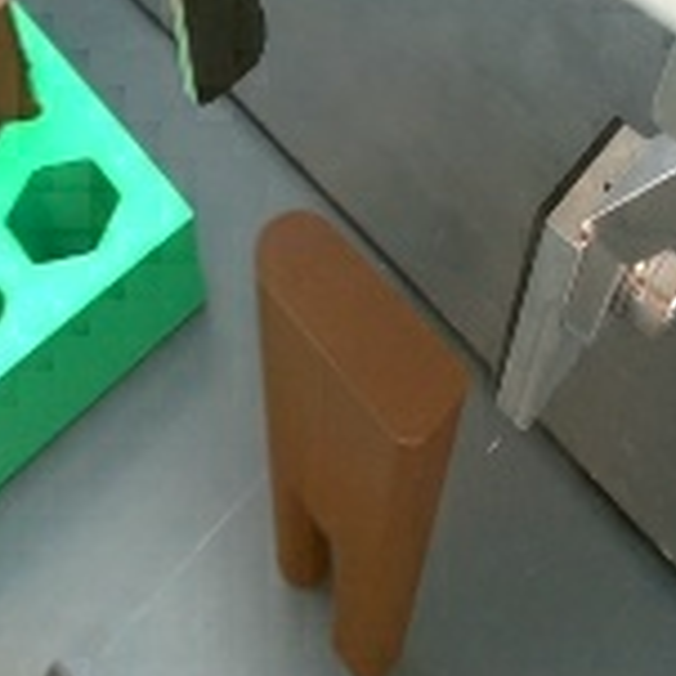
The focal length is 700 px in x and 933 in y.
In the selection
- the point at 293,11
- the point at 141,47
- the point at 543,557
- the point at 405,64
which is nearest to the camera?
the point at 543,557

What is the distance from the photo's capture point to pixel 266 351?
199 mm

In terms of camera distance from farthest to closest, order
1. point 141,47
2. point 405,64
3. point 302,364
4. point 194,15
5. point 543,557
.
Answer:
point 141,47, point 405,64, point 543,557, point 302,364, point 194,15

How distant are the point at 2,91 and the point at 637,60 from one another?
0.296 meters

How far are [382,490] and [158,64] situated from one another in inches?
13.37

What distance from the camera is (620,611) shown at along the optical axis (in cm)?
29.9

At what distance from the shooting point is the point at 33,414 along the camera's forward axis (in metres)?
0.309

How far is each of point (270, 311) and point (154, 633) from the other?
0.155 m

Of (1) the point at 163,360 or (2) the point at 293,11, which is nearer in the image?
(1) the point at 163,360

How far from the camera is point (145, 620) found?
29.1 cm

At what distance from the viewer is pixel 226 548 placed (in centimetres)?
30.7

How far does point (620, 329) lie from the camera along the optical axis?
0.310m

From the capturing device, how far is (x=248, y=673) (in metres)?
0.283

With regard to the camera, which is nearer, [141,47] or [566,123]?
[566,123]

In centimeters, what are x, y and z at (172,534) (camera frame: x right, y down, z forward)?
(-7.3, 6.5, 30.8)

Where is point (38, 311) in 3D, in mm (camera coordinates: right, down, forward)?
(-129, -9, 298)

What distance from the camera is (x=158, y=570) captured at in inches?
11.83

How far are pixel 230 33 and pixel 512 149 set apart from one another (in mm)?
209

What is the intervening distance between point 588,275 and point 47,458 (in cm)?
27.9

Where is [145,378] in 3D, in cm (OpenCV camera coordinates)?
(-9.5, 1.5, 34.4)

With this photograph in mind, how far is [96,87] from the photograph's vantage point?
43.7cm

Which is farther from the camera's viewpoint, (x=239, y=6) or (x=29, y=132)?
(x=29, y=132)

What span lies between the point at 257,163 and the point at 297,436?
0.229 metres
